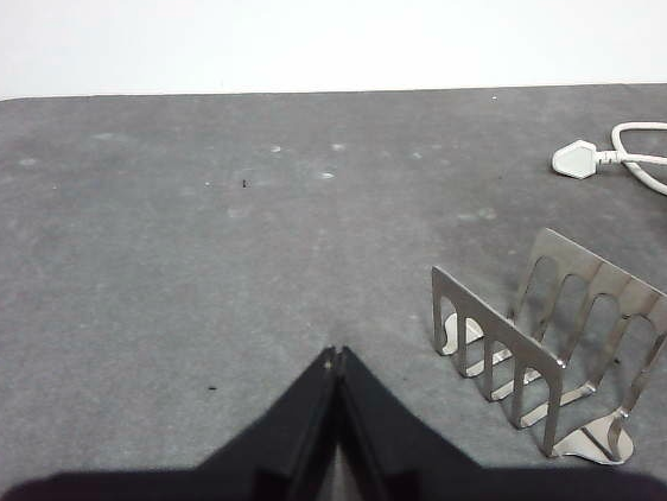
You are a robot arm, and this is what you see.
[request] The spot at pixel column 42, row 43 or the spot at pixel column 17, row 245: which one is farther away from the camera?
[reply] It would be the spot at pixel column 42, row 43.
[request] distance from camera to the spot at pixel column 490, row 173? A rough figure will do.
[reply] Its depth is about 51 cm.
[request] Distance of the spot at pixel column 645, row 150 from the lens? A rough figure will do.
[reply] It's roughly 56 cm from the lens.
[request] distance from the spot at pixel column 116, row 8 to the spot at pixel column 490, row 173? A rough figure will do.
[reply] It's about 50 cm.
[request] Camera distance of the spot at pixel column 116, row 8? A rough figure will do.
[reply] The camera is 67 cm from the spot at pixel column 116, row 8.
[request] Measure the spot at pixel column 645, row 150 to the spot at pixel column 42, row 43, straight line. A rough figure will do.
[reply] It's about 72 cm.
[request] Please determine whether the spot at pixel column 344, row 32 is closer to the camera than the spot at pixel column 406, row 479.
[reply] No.
